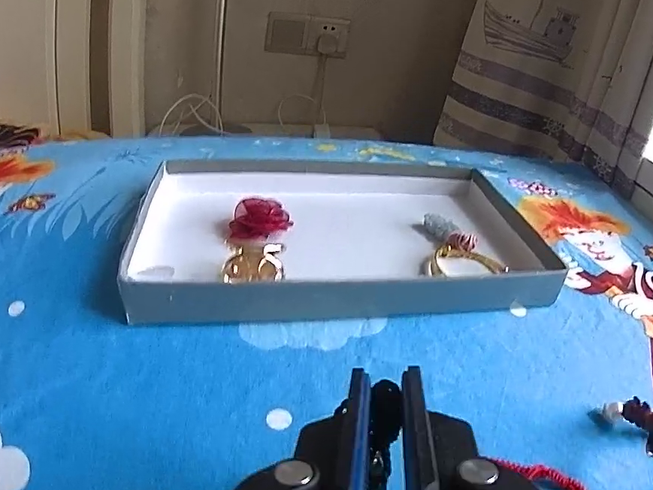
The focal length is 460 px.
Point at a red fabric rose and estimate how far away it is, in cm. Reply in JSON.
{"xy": [261, 218], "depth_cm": 32.3}
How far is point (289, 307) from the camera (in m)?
0.265
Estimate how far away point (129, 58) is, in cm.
75.1
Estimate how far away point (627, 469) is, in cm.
21.8
